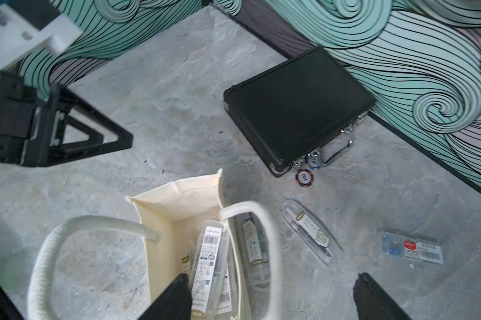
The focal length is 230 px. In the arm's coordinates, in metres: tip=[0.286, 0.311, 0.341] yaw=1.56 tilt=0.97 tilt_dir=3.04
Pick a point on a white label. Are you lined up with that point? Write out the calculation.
White label: at (205, 268)
Going straight down, the gripper lands at: (243, 290)
Error right in the image ≈ -0.054 m
Error up in the image ≈ 0.025 m
Image right, in the arm's axes = (cos(yaw), sin(yaw)) = (cos(1.56), sin(1.56)) = (0.011, 1.000)
Image up, in the arm's axes = (-sin(yaw), cos(yaw)) = (-1.000, 0.011)
Move = error right · image right + error up · image up = -0.054 · (0.011, 1.000) + 0.025 · (-1.000, 0.011) = (-0.026, -0.054) m
New position = tip + move = (0.286, 0.311) + (-0.026, -0.054) = (0.260, 0.257) m
Distance to move = √((-0.026)² + (-0.054)²) = 0.060 m
Lined up (within 0.02 m)? 0.060 ≥ 0.02, so no
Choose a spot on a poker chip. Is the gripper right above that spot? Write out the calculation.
Poker chip: at (304, 177)
Going straight down, the gripper lands at: (243, 290)
Error right in the image ≈ 0.125 m
Error up in the image ≈ 0.204 m
Image right, in the arm's axes = (cos(yaw), sin(yaw)) = (cos(1.56), sin(1.56)) = (0.011, 1.000)
Image up, in the arm's axes = (-sin(yaw), cos(yaw)) = (-1.000, 0.011)
Move = error right · image right + error up · image up = 0.125 · (0.011, 1.000) + 0.204 · (-1.000, 0.011) = (-0.203, 0.127) m
New position = tip + move = (0.286, 0.311) + (-0.203, 0.127) = (0.083, 0.438) m
Distance to move = √((-0.203)² + 0.127²) = 0.239 m
Lined up (within 0.02 m)? 0.239 ≥ 0.02, so no
